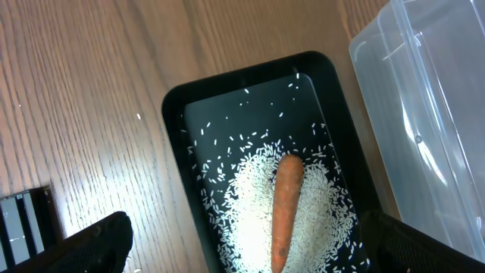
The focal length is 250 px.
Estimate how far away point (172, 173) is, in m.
0.27
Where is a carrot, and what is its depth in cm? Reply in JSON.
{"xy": [290, 167], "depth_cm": 26.0}
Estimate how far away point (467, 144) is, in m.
0.31
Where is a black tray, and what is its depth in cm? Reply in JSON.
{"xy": [211, 99], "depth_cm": 28.1}
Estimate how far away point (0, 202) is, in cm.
23.1
